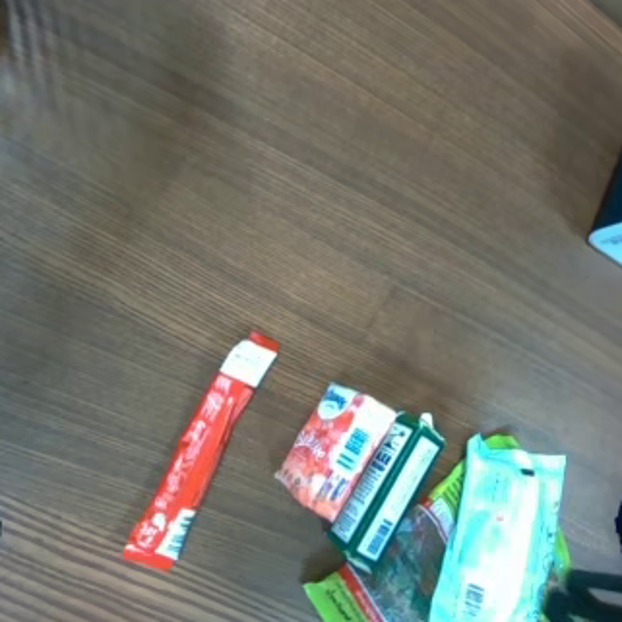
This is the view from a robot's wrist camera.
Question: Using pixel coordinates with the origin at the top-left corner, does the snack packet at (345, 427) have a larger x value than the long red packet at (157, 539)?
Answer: yes

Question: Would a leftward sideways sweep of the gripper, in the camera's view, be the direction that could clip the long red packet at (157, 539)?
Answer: yes

